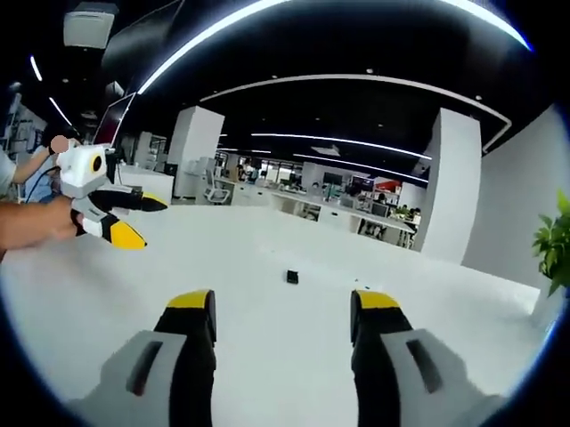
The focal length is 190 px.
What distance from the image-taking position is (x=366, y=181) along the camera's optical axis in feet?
13.996

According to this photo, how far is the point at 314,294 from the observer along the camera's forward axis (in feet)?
0.907

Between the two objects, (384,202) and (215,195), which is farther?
(384,202)

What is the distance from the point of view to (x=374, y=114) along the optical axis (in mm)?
2917

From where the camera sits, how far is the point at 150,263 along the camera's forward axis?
0.779 ft

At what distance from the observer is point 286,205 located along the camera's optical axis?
3.142 m

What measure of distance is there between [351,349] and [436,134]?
297.5 centimetres

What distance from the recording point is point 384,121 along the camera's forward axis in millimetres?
3010

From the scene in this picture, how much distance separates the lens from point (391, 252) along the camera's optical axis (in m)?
0.623

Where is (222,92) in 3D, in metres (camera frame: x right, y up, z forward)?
(-1.359, 2.625, 3.358)

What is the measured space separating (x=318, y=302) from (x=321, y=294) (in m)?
0.026

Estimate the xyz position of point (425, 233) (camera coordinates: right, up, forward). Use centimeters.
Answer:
(181.6, -27.3, 191.2)

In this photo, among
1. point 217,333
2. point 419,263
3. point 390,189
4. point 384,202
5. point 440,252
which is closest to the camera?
point 217,333

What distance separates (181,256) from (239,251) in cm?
12.8

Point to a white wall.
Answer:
[534, 222]

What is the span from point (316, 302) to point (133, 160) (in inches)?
244.30

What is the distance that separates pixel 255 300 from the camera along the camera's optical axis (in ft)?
0.766

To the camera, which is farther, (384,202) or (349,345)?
(384,202)
